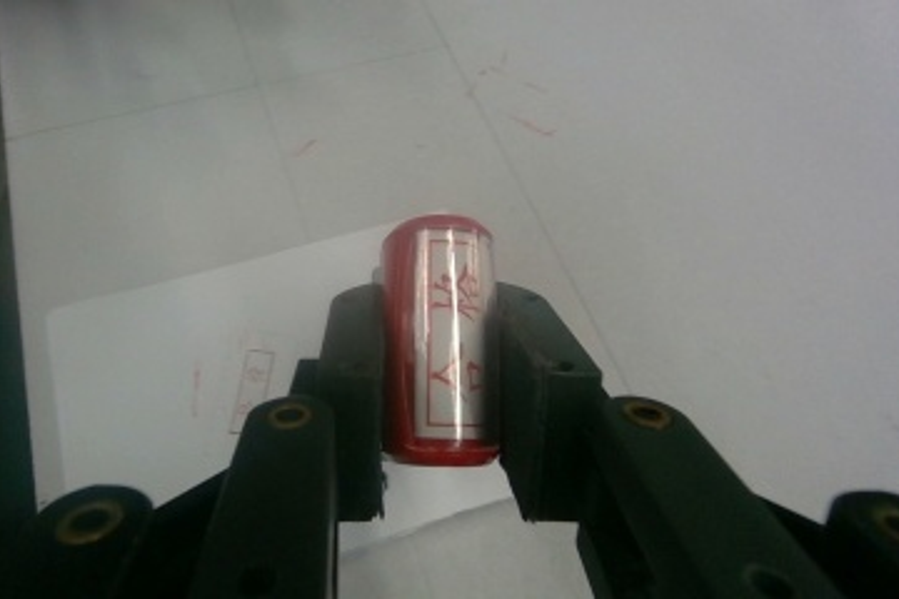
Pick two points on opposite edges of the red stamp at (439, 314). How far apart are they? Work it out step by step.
True size ≈ 4.4 cm
Opposite edges: (438, 215), (442, 465)
Size in pixels = √((442 − 438)² + (465 − 215)²) = 250 px
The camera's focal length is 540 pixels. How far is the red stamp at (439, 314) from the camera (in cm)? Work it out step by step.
Depth = focal length × true size / size in pixels = 540 × 4.4 / 250 = 9.5 cm
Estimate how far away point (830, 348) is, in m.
0.206
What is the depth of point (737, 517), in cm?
5.3
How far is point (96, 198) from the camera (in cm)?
21.4
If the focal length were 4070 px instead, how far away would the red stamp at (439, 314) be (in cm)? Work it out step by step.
Depth = focal length × true size / size in pixels = 4070 × 4.4 / 250 = 71.6 cm
